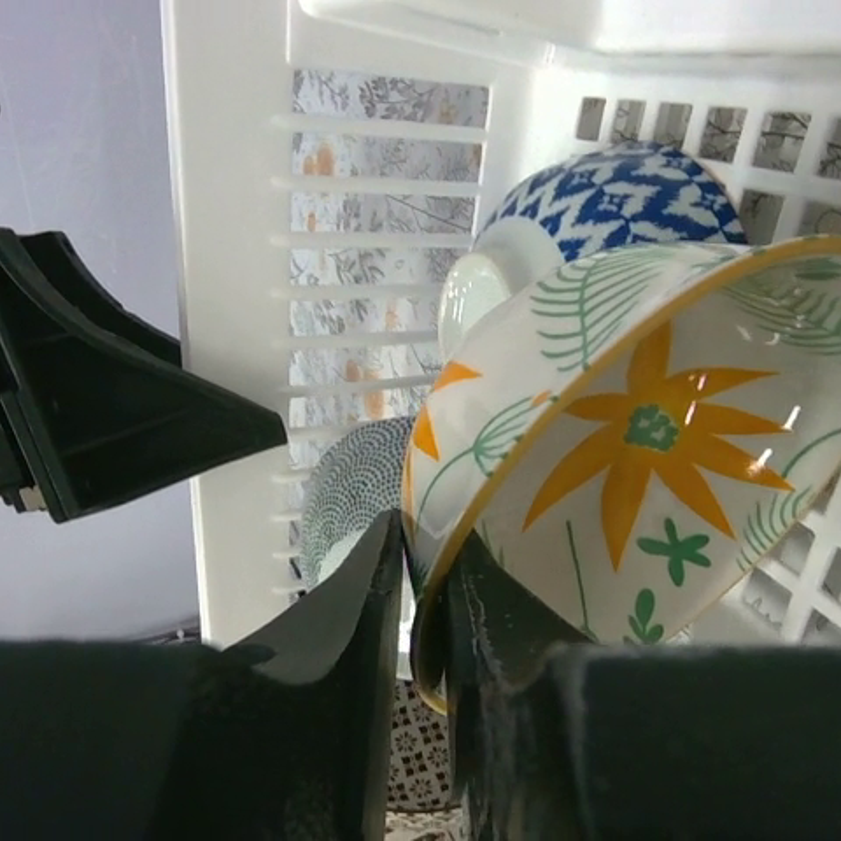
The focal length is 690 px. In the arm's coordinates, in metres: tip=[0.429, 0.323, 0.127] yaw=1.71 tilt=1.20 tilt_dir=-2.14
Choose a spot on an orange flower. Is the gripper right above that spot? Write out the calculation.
Orange flower: at (659, 430)
Spot straight below the gripper: (638, 477)
Gap right in the picture ~ 0.000 m
Gap up in the picture ~ 0.012 m
Picture right, in the arm's axes = (cos(yaw), sin(yaw)) = (cos(1.71), sin(1.71)) = (-0.139, 0.990)
Picture up, in the arm's axes = (-sin(yaw), cos(yaw)) = (-0.990, -0.139)
Move = gap right * picture right + gap up * picture up = 0.000 * (-0.139, 0.990) + 0.012 * (-0.990, -0.139) = (-0.012, -0.002) m
New position = tip + move = (0.429, 0.323) + (-0.012, -0.002) = (0.417, 0.321) m
Length of the move = sqrt((-0.012)**2 + (-0.002)**2) = 0.012 m
Lined up (within 0.02 m)? 0.012 < 0.02, so yes
